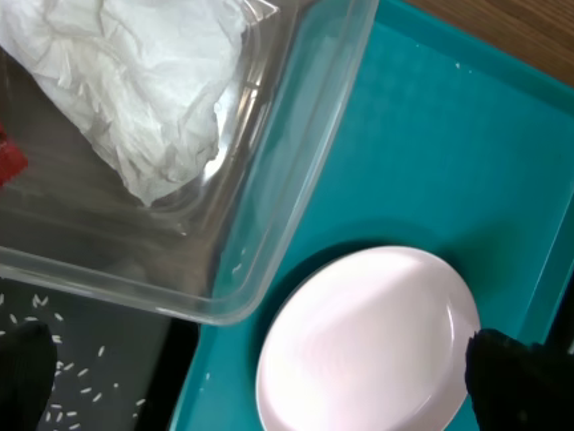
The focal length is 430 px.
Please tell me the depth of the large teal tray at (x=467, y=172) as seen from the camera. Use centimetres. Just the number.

34.0

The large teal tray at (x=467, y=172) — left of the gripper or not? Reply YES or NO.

NO

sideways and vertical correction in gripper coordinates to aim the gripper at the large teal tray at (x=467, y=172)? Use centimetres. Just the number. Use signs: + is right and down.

[16.1, 6.3]

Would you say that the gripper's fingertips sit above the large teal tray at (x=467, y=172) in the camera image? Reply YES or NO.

NO

